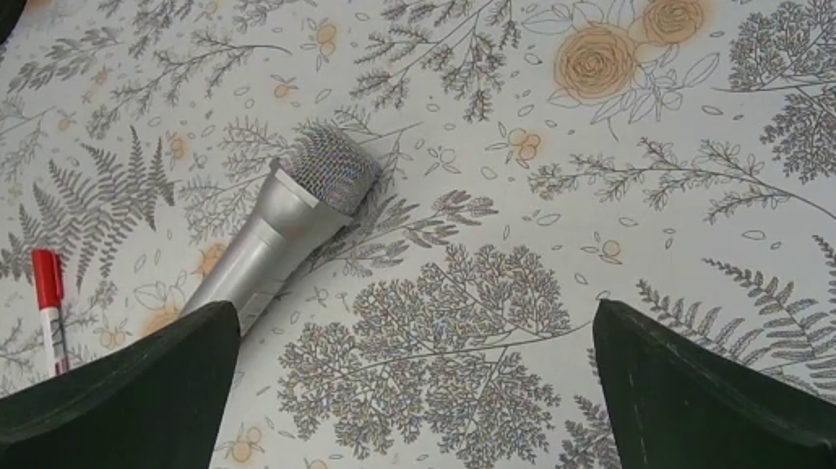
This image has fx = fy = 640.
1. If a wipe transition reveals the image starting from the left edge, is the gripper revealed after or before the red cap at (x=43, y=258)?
after
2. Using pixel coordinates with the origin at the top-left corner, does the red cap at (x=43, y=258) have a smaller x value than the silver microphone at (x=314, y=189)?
yes
